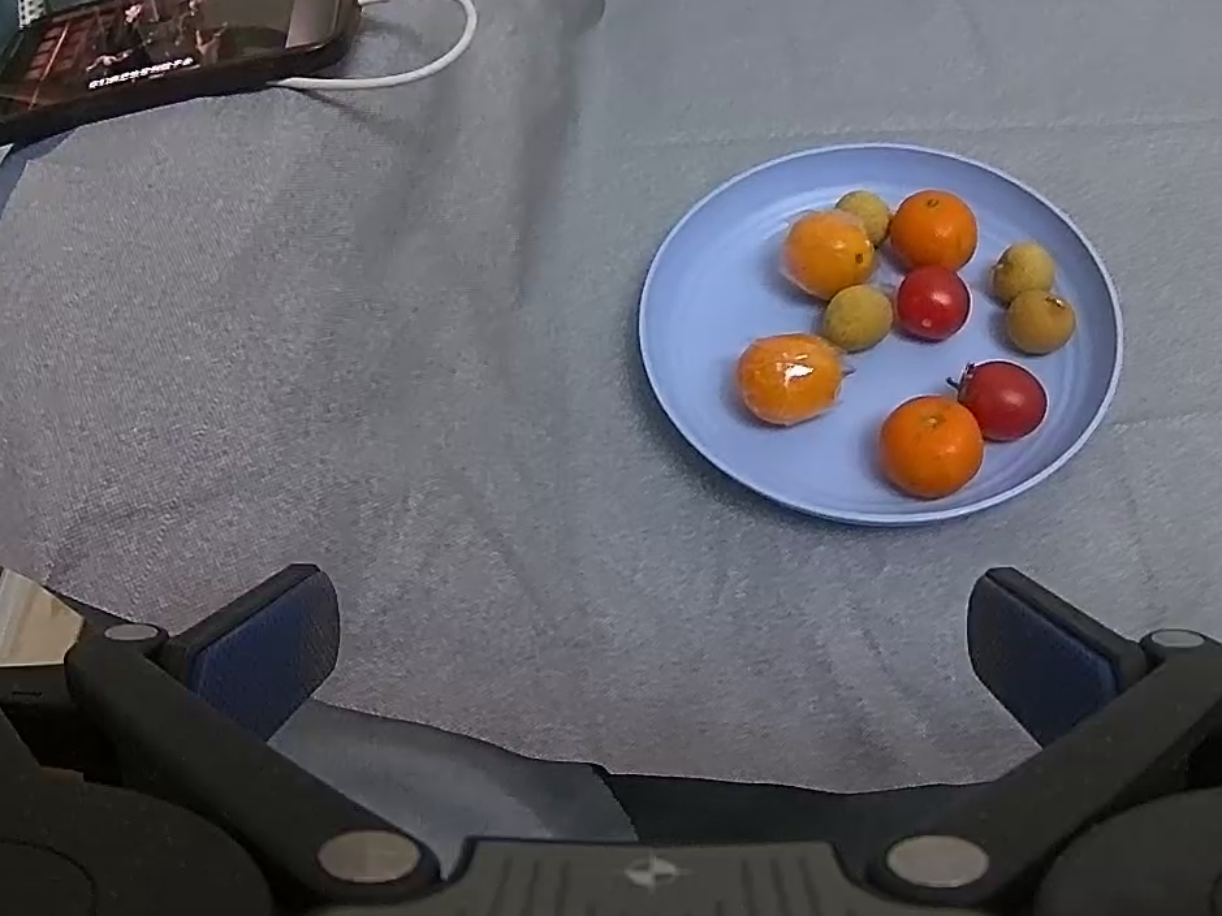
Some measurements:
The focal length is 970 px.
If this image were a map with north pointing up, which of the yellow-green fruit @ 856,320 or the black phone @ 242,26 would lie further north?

The black phone

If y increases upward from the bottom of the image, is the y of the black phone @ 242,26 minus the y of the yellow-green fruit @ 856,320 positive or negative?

Positive

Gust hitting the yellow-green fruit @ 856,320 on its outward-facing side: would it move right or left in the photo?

Left

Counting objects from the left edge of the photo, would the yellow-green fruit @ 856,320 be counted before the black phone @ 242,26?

No

